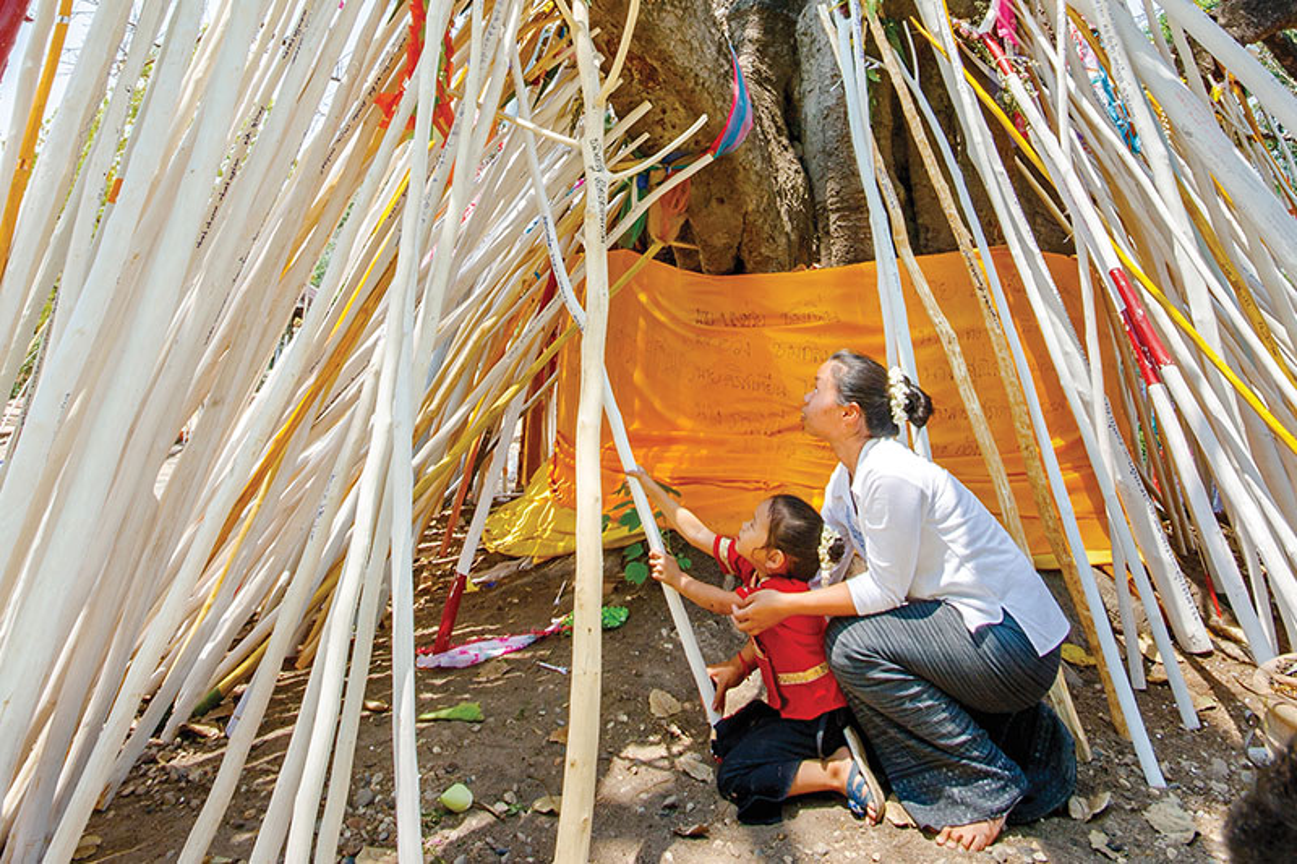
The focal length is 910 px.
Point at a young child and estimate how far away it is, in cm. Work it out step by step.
Position in the image: (783, 662)
Endpoints: (641, 470), (806, 791)
Size in pixels = √((806 − 641)² + (791 − 470)²) = 361 px
Real size ≈ 84.2 cm
Depth = focal length × real size ÷ size in pixels = 910 × 84.2 ÷ 361 = 212.2 cm
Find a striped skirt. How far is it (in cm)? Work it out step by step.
Position in the image: (955, 714)
Endpoints: (835, 620), (1062, 804)
Size in pixels = √((1062 − 835)² + (804 − 620)²) = 292 px
Real size ≈ 63.2 cm
Depth = focal length × real size ÷ size in pixels = 910 × 63.2 ÷ 292 = 197.0 cm
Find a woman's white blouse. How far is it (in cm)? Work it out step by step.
Position in the image: (933, 545)
Endpoints: (832, 477), (1065, 636)
Size in pixels = √((1065 − 832)² + (636 − 477)²) = 282 px
Real size ≈ 61.4 cm
Depth = focal length × real size ÷ size in pixels = 910 × 61.4 ÷ 282 = 198.1 cm
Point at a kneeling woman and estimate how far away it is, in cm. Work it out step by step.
Position in the image: (929, 620)
Endpoints: (837, 357), (1002, 824)
Size in pixels = √((1002 − 837)² + (824 − 357)²) = 495 px
Real size ≈ 107.6 cm
Depth = focal length × real size ÷ size in pixels = 910 × 107.6 ÷ 495 = 197.8 cm
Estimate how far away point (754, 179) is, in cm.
318.2
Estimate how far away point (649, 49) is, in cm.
273.9
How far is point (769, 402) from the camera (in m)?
3.255
